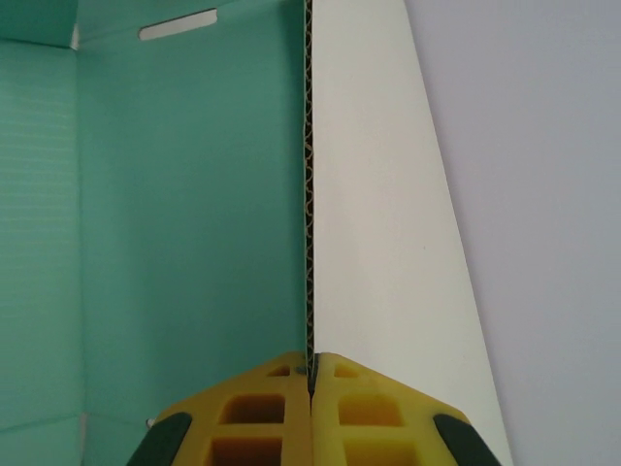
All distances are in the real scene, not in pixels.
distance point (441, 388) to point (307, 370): 13.9 in
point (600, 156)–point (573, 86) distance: 3.2 in
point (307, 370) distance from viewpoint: 3.1 in
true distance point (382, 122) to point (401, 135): 1.4 in
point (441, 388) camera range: 15.0 in
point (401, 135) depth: 16.9 in
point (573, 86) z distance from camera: 16.0 in
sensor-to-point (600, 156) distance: 15.6 in
